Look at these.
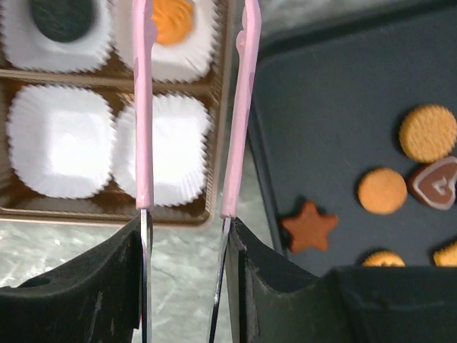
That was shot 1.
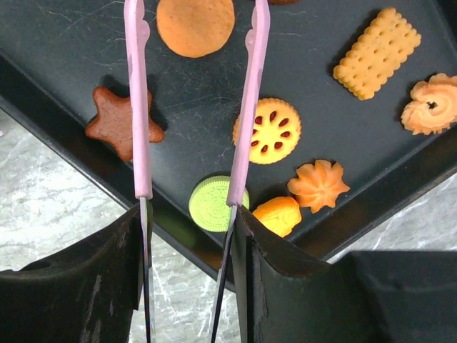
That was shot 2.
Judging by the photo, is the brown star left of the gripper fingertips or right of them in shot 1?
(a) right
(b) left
a
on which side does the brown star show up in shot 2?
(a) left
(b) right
a
